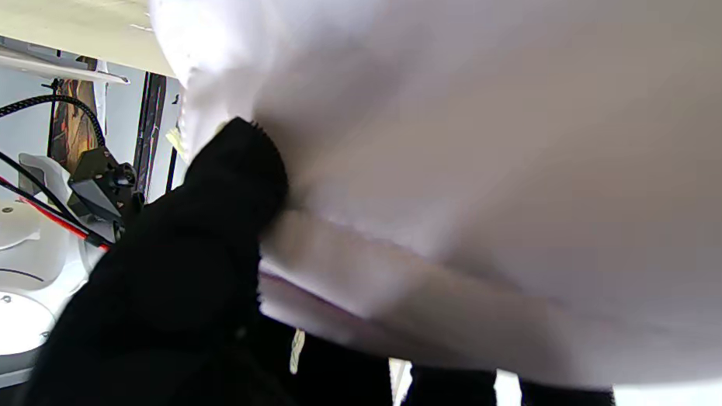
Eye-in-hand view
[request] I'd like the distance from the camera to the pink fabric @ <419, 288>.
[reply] approx. 9.4 centimeters
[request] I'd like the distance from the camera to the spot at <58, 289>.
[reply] approx. 29.1 centimeters
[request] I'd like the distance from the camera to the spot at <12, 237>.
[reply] approx. 28.8 centimeters
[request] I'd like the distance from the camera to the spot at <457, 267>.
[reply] approx. 9.5 centimeters
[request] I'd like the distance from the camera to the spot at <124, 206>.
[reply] approx. 30.1 centimeters
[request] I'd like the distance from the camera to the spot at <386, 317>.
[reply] approx. 9.5 centimeters
